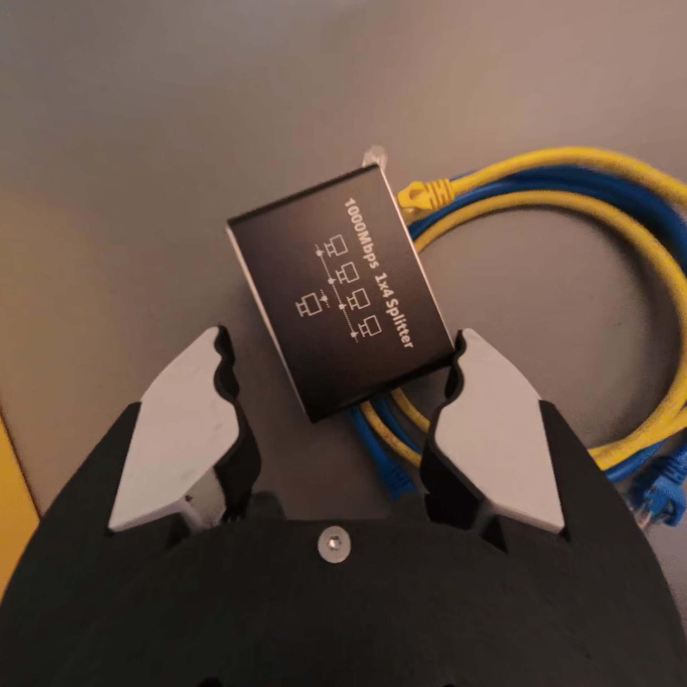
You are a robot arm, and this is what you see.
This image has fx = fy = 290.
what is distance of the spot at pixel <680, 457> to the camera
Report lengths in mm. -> 130 mm
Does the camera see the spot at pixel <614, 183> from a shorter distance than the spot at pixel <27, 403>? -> Yes
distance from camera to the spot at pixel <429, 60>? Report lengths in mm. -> 141 mm
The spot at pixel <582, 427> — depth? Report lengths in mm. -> 140 mm
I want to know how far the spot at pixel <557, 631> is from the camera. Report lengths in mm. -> 41 mm
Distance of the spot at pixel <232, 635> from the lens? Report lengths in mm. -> 41 mm
